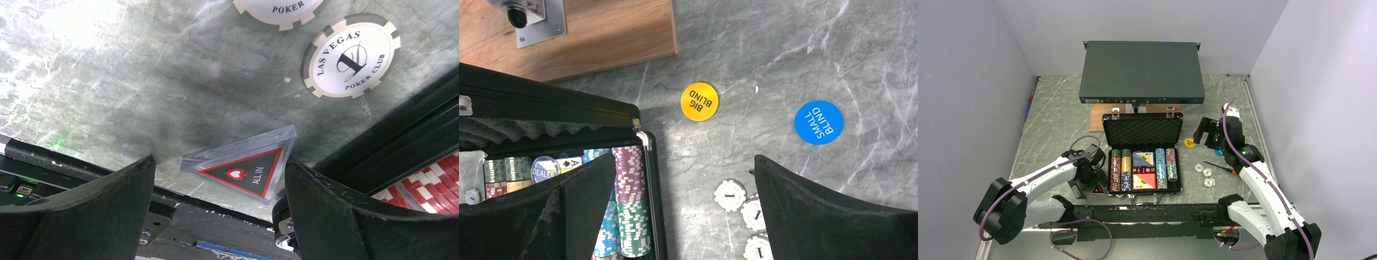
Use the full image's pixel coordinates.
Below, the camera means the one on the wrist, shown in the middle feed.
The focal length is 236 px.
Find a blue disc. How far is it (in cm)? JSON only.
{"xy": [818, 122], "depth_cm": 26.5}
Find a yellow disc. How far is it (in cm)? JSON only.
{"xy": [699, 101], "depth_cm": 30.4}
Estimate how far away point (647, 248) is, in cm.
28.7
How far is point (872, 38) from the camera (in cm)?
25.4
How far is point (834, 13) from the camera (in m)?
0.265
